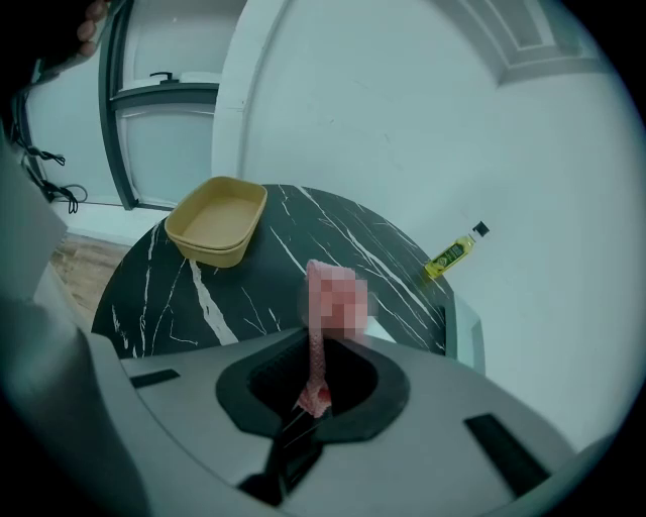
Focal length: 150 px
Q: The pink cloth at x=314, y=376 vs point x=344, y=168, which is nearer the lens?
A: The pink cloth at x=314, y=376.
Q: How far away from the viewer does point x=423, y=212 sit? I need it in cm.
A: About 75.4 cm.
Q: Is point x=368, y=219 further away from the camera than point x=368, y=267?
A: Yes.
